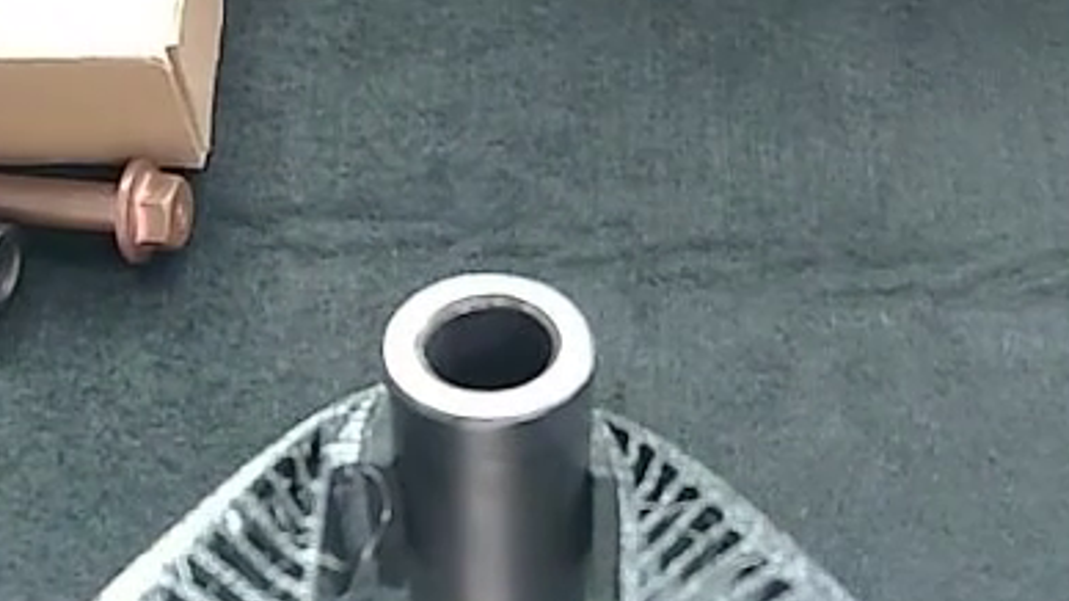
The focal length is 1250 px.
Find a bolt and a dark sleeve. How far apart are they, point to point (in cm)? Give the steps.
Bolt: at (1, 194), depth ≈ 25.2 cm
Dark sleeve: at (486, 467), depth ≈ 11.1 cm
Gap across the image ≈ 10.6 cm
Depth gap = 25.2 - 11.1 = 14.1 cm
Distance = sqrt(gap across the image^2 + depth gap^2) = sqrt(10.6^2 + 14.1^2) = 17.6 cm
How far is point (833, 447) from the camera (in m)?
0.252
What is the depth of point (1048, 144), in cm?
29.1
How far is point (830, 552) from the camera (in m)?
0.242
